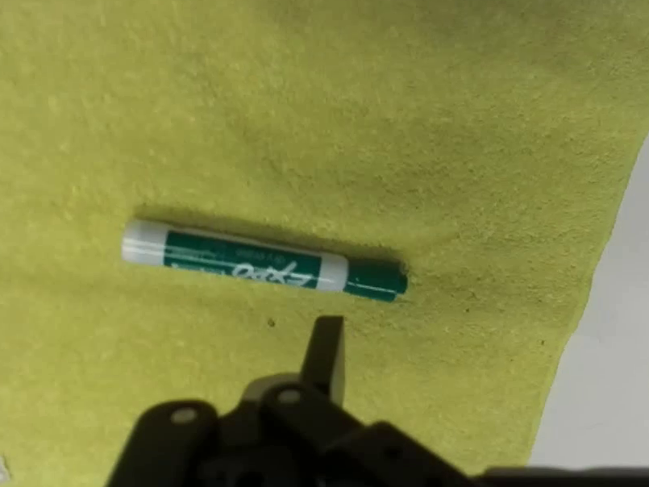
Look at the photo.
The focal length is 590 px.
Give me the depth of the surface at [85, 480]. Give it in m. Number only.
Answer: 0.321
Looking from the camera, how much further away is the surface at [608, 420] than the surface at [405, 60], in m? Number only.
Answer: 0.075
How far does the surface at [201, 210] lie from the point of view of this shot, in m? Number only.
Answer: 0.262
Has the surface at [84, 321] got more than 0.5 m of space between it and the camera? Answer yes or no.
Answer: no
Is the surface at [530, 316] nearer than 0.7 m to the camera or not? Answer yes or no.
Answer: yes
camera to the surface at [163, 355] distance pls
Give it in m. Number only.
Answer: 0.292
